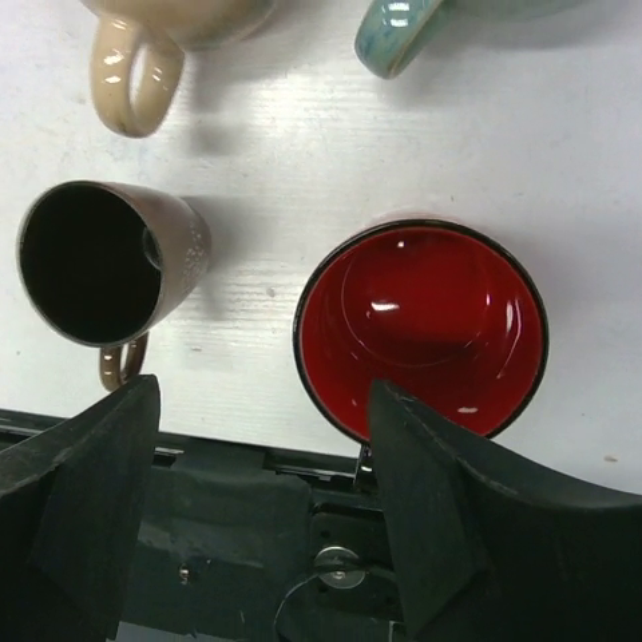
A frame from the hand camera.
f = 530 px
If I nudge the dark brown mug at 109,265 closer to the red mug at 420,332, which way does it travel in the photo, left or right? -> right
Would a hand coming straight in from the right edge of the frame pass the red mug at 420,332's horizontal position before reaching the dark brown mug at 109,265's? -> yes
